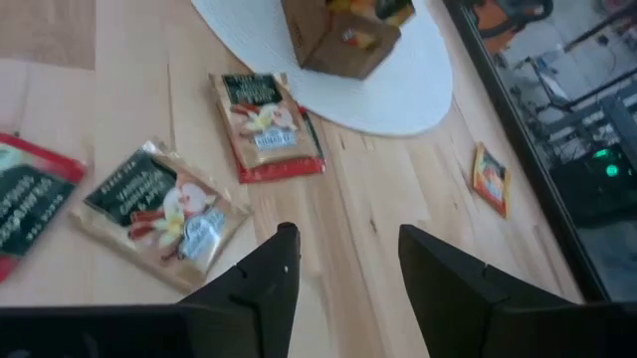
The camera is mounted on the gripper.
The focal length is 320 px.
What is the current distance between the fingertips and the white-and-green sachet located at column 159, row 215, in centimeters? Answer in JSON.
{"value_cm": 12.5}
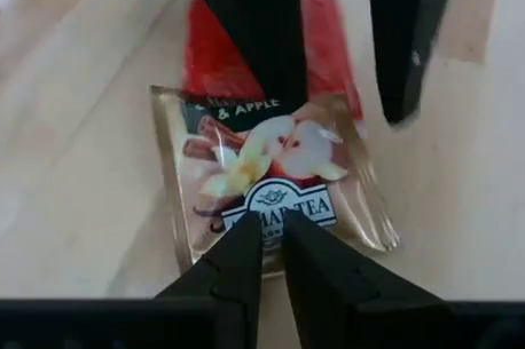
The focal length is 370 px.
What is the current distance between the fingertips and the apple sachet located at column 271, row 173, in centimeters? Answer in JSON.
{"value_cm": 1.7}
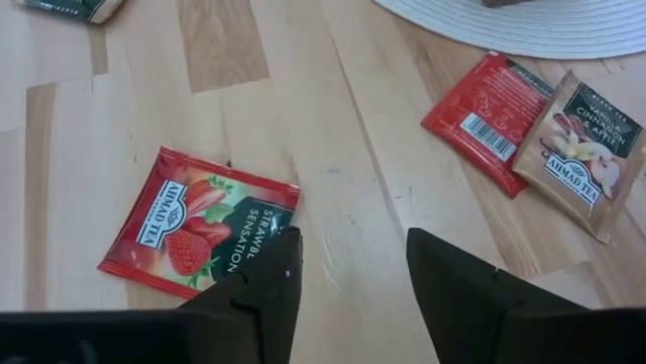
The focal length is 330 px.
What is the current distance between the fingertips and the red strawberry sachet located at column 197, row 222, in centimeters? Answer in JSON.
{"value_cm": 8.6}
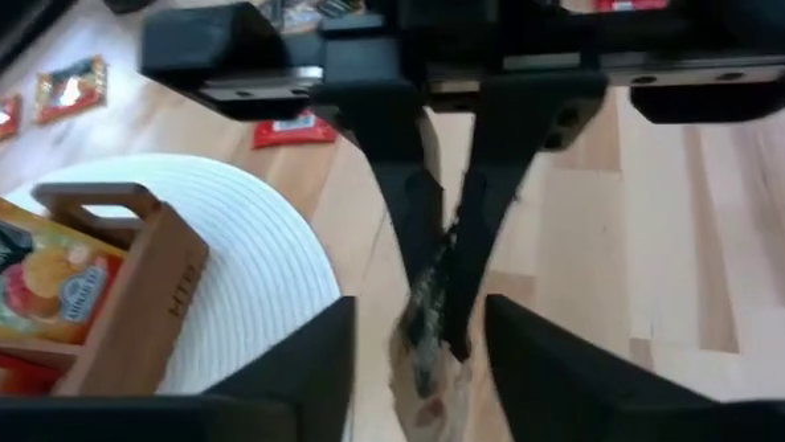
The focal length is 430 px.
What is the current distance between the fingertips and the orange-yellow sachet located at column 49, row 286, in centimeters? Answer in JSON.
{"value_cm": 21.4}
